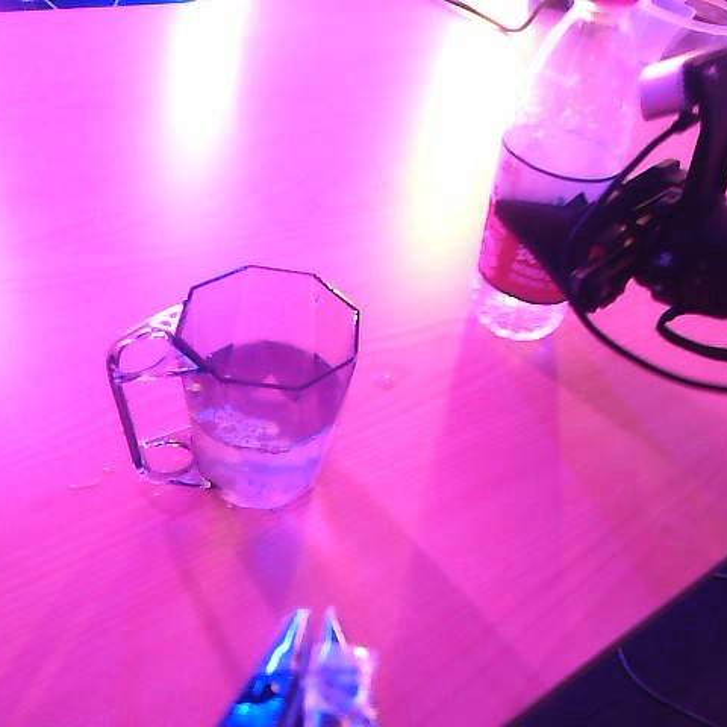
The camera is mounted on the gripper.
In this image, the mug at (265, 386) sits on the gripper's left.
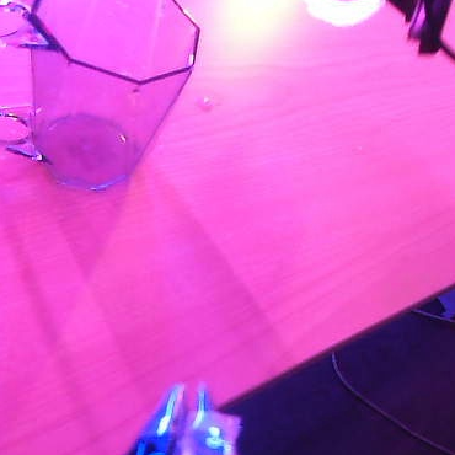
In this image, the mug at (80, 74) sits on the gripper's left.
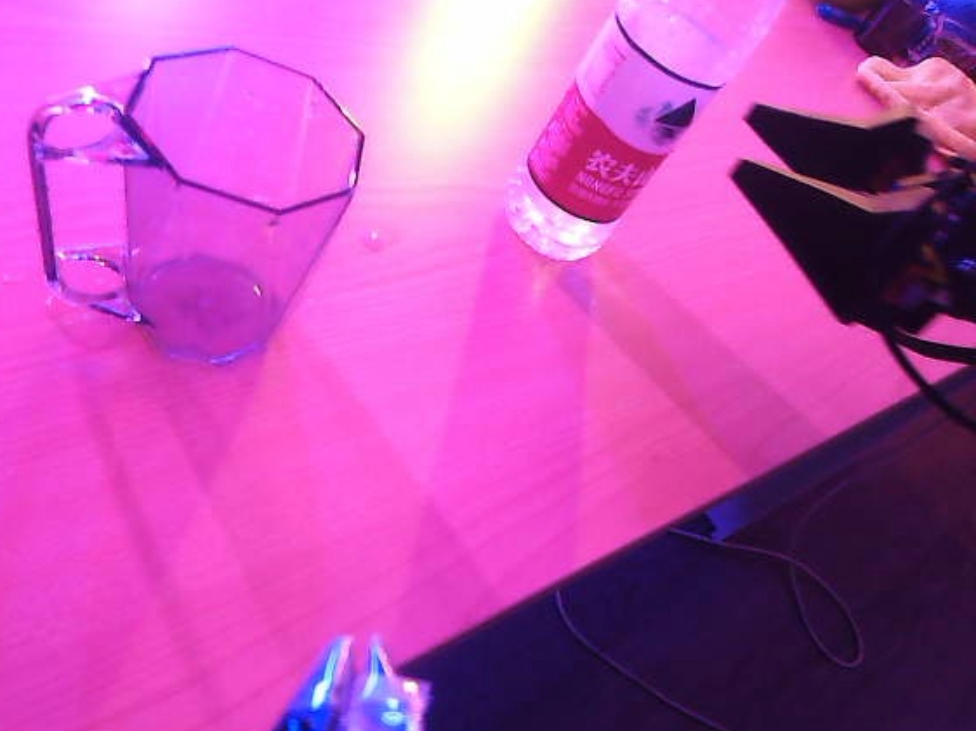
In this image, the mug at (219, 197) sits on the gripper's left.
